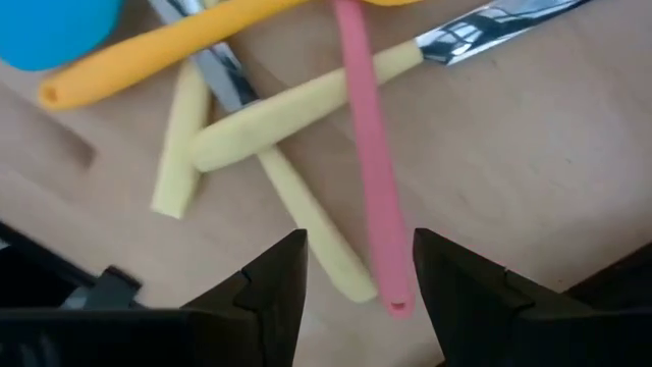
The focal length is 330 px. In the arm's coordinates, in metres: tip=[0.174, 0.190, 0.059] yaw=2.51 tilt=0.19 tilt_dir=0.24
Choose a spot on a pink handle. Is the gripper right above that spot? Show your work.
Pink handle: at (369, 174)
Going straight down, the gripper lands at: (363, 184)
Offset right in the picture ~ 0.003 m
Offset up in the picture ~ 0.005 m
Picture right, in the arm's axes = (cos(yaw), sin(yaw)) = (cos(2.51), sin(2.51)) = (-0.807, 0.590)
Picture up, in the arm's axes = (-sin(yaw), cos(yaw)) = (-0.590, -0.807)
Move = offset right * picture right + offset up * picture up = 0.003 * (-0.807, 0.590) + 0.005 * (-0.590, -0.807) = (-0.005, -0.002) m
New position = tip + move = (0.174, 0.190) + (-0.005, -0.002) = (0.169, 0.188) m
Distance to move = sqrt((-0.005)**2 + (-0.002)**2) = 0.005 m
Lined up (within 0.02 m)? 0.005 < 0.02, so yes
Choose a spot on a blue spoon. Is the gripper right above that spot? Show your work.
Blue spoon: at (46, 24)
Going straight down, the gripper lands at: (363, 184)
Offset right in the picture ~ -0.128 m
Offset up in the picture ~ 0.062 m
Picture right, in the arm's axes = (cos(yaw), sin(yaw)) = (cos(2.51), sin(2.51)) = (-0.807, 0.590)
Picture up, in the arm's axes = (-sin(yaw), cos(yaw)) = (-0.590, -0.807)
Move = offset right * picture right + offset up * picture up = -0.128 * (-0.807, 0.590) + 0.062 * (-0.590, -0.807) = (0.067, -0.126) m
New position = tip + move = (0.174, 0.190) + (0.067, -0.126) = (0.241, 0.064) m
Distance to move = sqrt(0.067**2 + (-0.126)**2) = 0.143 m
Lined up (within 0.02 m)? 0.143 >= 0.02, so no
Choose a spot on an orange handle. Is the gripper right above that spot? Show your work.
Orange handle: at (153, 46)
Going straight down, the gripper lands at: (363, 184)
Offset right in the picture ~ -0.087 m
Offset up in the picture ~ 0.054 m
Picture right, in the arm's axes = (cos(yaw), sin(yaw)) = (cos(2.51), sin(2.51)) = (-0.807, 0.590)
Picture up, in the arm's axes = (-sin(yaw), cos(yaw)) = (-0.590, -0.807)
Move = offset right * picture right + offset up * picture up = -0.087 * (-0.807, 0.590) + 0.054 * (-0.590, -0.807) = (0.038, -0.095) m
New position = tip + move = (0.174, 0.190) + (0.038, -0.095) = (0.212, 0.095) m
Distance to move = sqrt(0.038**2 + (-0.095)**2) = 0.102 m
Lined up (within 0.02 m)? 0.102 >= 0.02, so no
